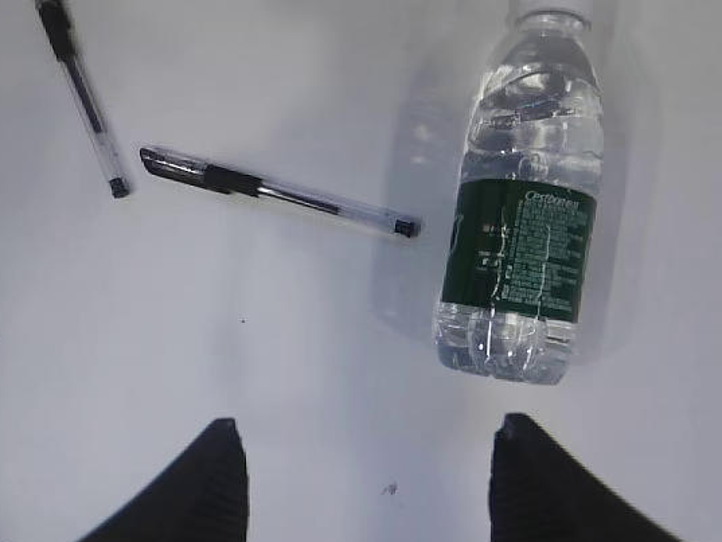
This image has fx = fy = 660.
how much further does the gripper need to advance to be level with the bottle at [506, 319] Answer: 14 cm.
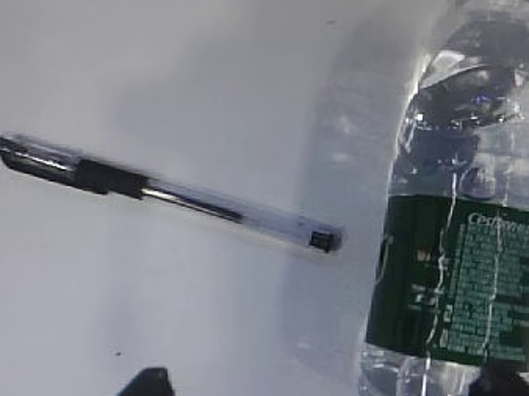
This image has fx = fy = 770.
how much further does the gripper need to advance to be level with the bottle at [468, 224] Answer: 13 cm.
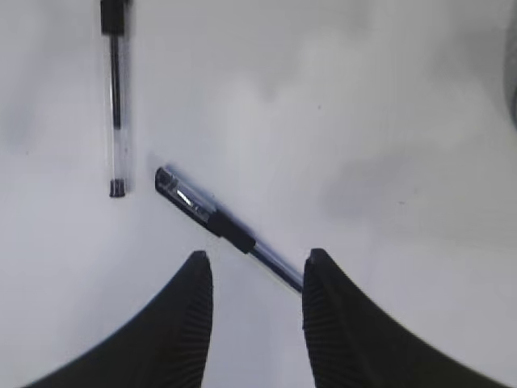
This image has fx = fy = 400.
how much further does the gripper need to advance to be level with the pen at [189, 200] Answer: 9 cm.
